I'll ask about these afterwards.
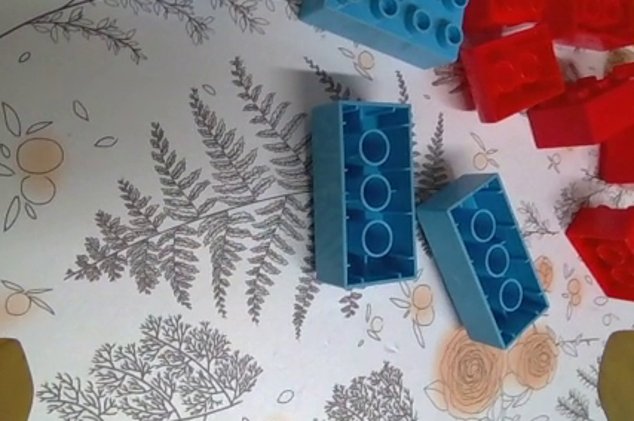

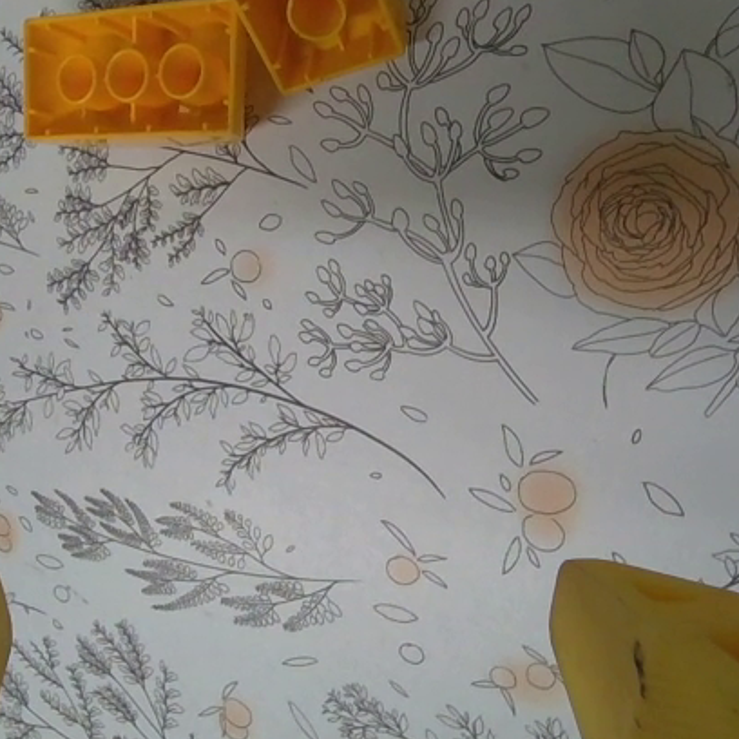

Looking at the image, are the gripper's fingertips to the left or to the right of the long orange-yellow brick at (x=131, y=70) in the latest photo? right
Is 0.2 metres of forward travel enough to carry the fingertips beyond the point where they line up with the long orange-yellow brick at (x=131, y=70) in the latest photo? yes
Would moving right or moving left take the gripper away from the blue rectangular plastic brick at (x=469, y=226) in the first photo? left
